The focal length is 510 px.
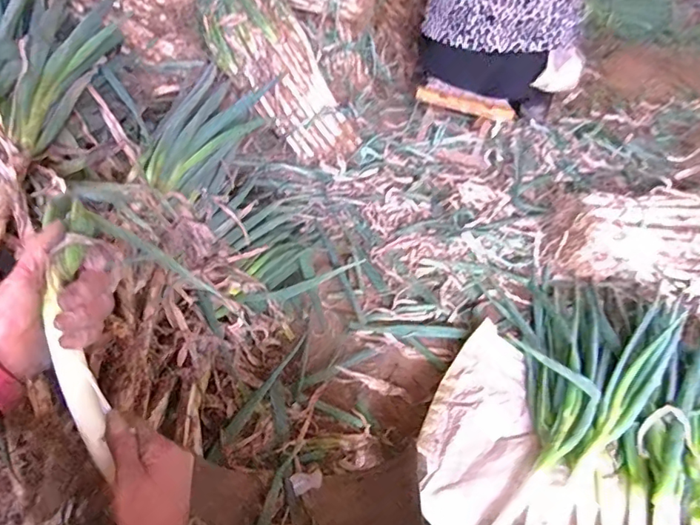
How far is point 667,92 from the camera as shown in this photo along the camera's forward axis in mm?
2332

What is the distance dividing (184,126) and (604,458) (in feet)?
3.154

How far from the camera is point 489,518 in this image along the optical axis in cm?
83.3

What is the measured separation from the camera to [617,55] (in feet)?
8.344

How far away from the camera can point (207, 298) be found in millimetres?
869

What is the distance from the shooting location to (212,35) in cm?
139.6

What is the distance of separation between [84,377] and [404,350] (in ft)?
2.607

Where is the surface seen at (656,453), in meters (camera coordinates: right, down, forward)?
(0.535, 0.342, 0.943)

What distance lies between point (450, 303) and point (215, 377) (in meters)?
0.568

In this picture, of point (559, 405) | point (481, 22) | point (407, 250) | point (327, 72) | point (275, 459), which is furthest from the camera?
point (327, 72)

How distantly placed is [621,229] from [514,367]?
18.17 inches

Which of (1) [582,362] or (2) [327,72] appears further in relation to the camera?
(2) [327,72]

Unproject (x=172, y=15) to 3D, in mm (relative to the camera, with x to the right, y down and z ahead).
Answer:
(-463, -637, 1326)

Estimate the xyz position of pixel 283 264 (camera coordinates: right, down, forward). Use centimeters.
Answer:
(-14.0, 0.7, 103.6)

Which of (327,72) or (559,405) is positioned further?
(327,72)

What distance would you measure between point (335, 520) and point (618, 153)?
147.2 cm

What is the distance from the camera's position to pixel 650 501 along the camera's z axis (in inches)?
34.98

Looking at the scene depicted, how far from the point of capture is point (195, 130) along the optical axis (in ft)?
3.092

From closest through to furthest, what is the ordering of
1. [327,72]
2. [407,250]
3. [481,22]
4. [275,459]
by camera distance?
[275,459] → [407,250] → [481,22] → [327,72]

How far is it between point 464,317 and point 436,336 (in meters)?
0.095

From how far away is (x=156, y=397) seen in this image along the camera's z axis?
30.10 inches

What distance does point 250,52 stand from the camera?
142.4cm

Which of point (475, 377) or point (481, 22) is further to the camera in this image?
point (481, 22)
